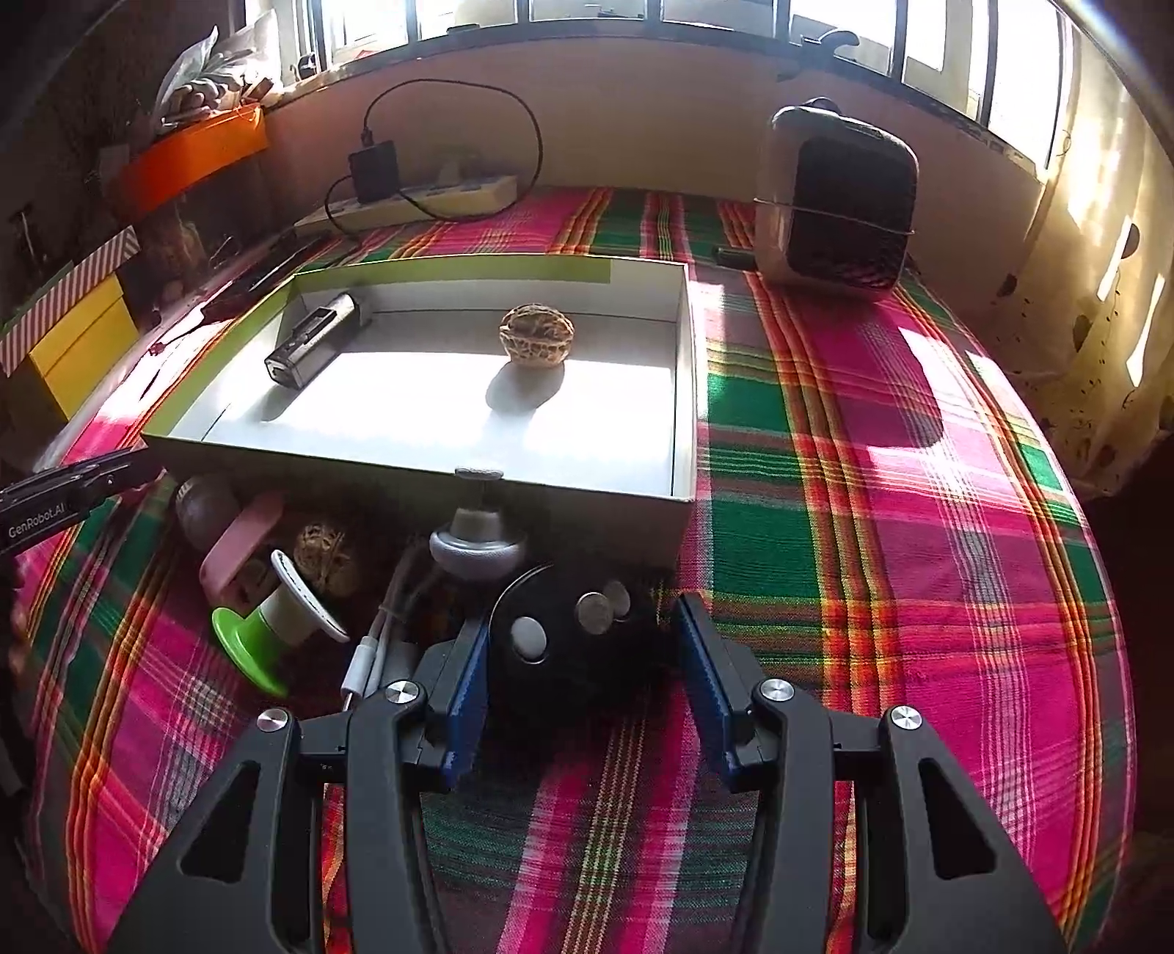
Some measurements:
1. Estimate how far from the lens the green-and-white spool near (272, 632) is. Give it in inches. Format: JSON
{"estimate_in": 3.9}
2. The battery pack near (312, 349) or the woven ball near (327, 558): which one is farther away from the camera? Format: JSON
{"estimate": "battery pack"}
3. teleop here, will the grey knob near (478, 544) fit between the pads at 0.3 inches open? Format: JSON
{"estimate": false}
4. How far is the woven ball near (327, 558) located from the battery pack near (312, 349) in inches? Format: JSON
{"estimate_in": 5.8}
5. depth check: the heater near (837, 199) vs the pink clip near (239, 547), which is farther
Format: JSON
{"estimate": "heater"}
